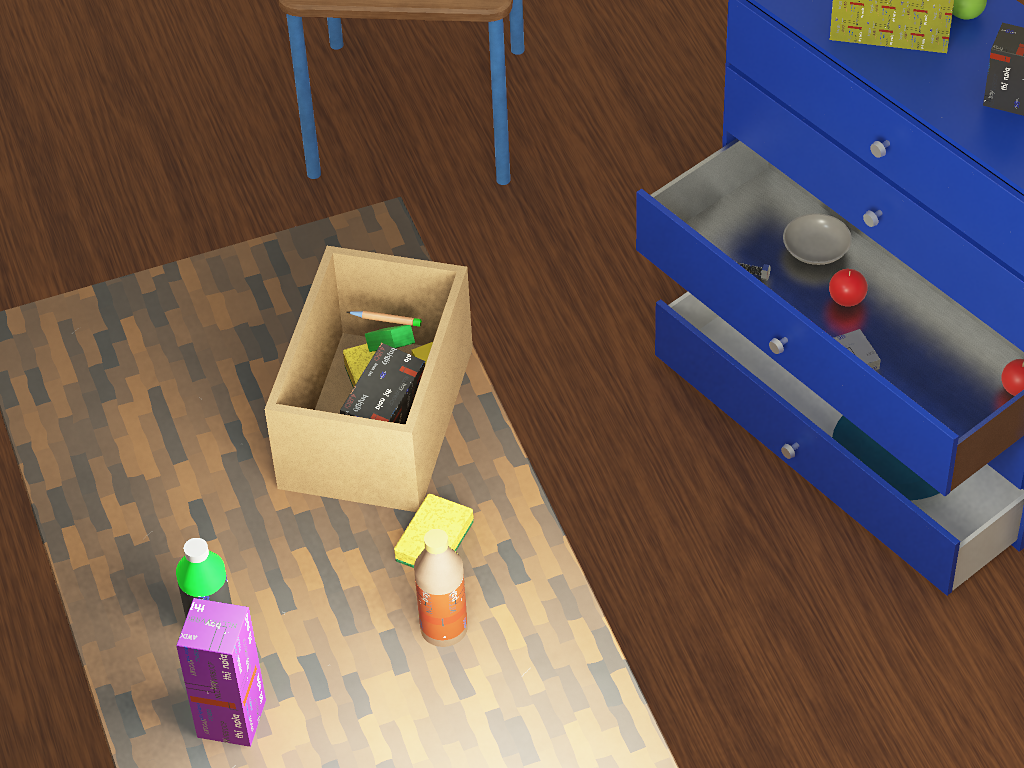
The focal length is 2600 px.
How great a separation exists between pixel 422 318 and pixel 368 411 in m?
0.243

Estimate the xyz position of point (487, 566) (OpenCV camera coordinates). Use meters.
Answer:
(-0.032, 0.242, 3.449)

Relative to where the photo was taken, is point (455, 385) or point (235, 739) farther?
point (455, 385)

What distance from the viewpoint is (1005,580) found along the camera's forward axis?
4.512 m

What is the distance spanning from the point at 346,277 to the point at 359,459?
1.000ft

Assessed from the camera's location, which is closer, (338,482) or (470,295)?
(338,482)

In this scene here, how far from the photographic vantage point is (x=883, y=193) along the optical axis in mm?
4273

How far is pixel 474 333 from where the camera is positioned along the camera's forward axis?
193.70 inches

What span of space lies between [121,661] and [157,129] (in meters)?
2.137

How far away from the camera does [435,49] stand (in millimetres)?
5434

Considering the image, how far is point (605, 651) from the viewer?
335.5cm

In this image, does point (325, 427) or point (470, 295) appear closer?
point (325, 427)

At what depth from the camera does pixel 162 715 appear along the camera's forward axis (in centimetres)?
331.3

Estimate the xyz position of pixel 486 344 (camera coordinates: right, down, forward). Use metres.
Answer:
(-0.048, -0.074, 4.901)

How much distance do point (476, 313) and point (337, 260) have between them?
1.362 m

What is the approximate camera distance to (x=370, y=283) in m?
3.623

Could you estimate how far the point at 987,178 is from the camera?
4.028 meters
